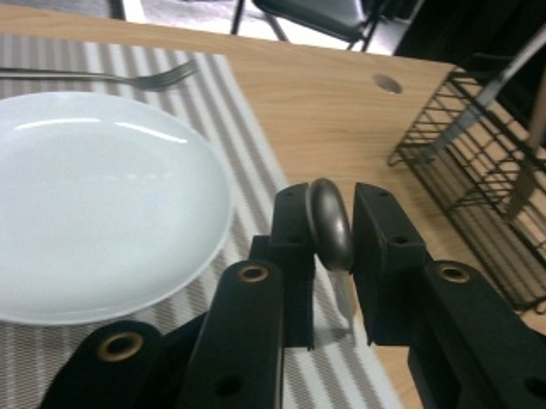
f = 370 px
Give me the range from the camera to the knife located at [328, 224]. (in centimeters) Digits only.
8.3
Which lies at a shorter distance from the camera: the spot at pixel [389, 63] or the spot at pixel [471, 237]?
spot at pixel [471, 237]
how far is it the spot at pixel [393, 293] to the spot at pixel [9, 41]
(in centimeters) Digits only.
43.2
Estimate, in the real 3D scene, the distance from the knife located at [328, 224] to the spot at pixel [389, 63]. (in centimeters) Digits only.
60.0
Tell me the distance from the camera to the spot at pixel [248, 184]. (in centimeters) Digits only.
33.5
